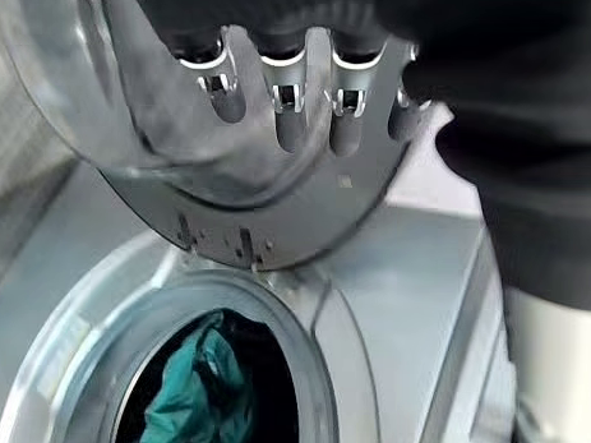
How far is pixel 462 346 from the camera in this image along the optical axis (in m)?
0.299

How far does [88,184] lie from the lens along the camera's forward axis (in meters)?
0.603

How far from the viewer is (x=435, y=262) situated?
332 millimetres

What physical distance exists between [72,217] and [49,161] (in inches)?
4.62

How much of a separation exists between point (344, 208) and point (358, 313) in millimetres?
108

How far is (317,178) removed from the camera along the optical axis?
29.9 cm

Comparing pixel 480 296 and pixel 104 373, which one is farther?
pixel 104 373

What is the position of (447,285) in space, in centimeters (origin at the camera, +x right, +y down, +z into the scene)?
(12.5, 5.2, 32.1)

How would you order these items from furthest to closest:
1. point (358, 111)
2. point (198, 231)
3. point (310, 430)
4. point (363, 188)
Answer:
point (198, 231) > point (310, 430) > point (363, 188) > point (358, 111)

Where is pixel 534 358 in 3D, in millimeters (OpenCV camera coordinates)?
(44, 25, 71)

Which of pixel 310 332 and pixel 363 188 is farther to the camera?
pixel 310 332

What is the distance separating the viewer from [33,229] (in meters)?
0.615

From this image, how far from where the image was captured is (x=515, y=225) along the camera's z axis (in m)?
0.062

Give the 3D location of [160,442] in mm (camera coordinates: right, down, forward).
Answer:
(-155, 256, 486)

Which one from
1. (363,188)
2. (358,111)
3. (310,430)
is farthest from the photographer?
(310,430)

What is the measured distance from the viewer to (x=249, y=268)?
0.392 m

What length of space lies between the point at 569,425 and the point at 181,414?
497mm

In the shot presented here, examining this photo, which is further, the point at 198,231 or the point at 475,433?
the point at 198,231

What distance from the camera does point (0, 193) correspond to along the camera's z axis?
1.966ft

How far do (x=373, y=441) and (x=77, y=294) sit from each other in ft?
1.311

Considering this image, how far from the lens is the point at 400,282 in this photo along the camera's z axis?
0.340 meters

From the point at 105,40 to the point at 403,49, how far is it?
0.709 feet

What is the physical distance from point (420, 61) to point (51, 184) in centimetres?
69.8
